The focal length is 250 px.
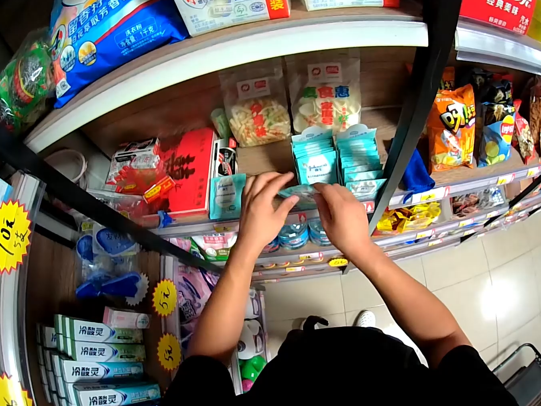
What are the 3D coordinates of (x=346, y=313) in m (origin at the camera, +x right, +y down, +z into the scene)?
(0.497, 0.733, 1.461)

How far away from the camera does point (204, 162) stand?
2.151 feet

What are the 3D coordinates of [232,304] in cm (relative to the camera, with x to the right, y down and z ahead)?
(-6.7, 17.9, 40.5)

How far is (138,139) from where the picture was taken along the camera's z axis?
2.407 feet

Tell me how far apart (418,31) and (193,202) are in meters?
0.578

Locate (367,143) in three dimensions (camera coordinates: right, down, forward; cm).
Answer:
(21.1, -12.7, 49.3)

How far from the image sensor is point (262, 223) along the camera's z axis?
0.416 m

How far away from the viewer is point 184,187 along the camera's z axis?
632 mm

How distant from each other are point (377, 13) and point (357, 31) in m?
0.038

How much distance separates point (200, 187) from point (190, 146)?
15.7 cm

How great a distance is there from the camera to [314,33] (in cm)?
19.1

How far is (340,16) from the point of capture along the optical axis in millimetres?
181

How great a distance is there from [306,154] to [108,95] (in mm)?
400

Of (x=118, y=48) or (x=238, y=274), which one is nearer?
(x=118, y=48)

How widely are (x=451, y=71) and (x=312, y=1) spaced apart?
21.55 inches

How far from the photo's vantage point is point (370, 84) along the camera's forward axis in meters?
0.583

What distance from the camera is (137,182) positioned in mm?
659

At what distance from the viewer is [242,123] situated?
612mm

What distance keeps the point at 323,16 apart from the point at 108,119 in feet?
2.329
